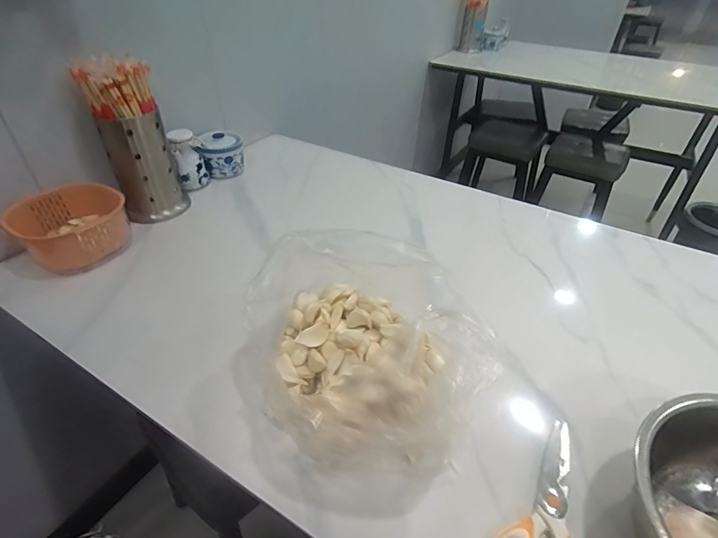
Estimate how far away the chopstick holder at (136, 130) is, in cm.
68.8
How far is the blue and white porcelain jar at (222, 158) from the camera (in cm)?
87.0
